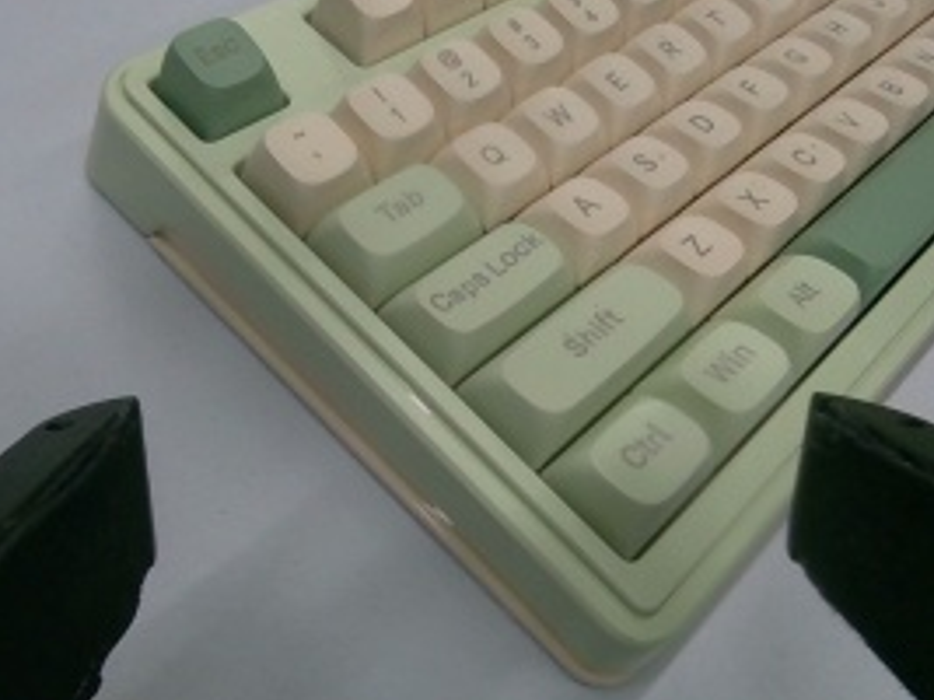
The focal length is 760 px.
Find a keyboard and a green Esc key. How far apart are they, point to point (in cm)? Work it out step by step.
Keyboard: at (578, 208), depth ≈ 13.7 cm
Green Esc key: at (218, 89), depth ≈ 13.6 cm
Offset in the image plane ≈ 6.8 cm
Depth offset = 13.7 − 13.6 = 0.1 cm
Distance = √(offset in the image plane² + depth offset²) = √(6.8² + 0.1²) = 6.8 cm
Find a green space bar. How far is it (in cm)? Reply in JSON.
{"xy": [883, 222], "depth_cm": 14.5}
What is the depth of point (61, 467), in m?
0.074
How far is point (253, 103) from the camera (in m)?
0.141
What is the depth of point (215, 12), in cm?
20.9
